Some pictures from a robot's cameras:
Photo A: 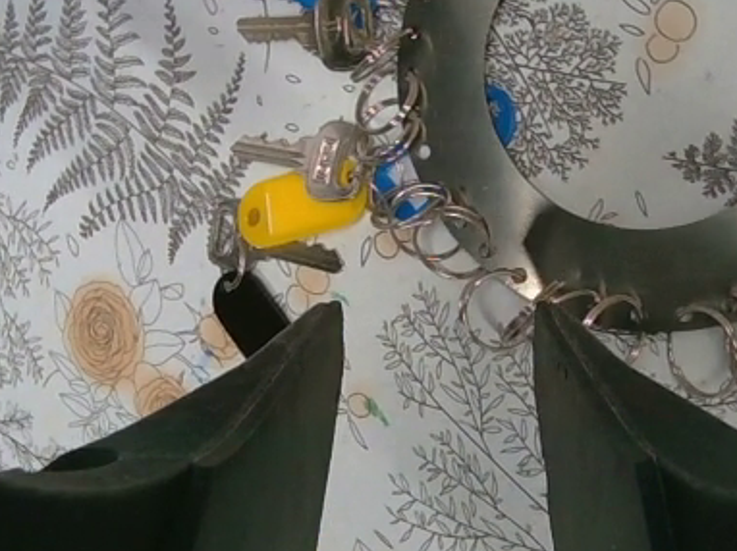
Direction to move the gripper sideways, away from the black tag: right.
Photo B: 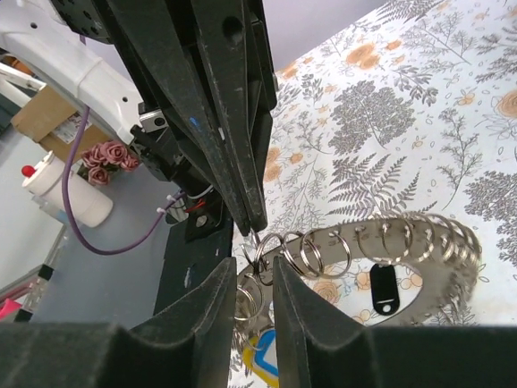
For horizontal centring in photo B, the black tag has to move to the left.
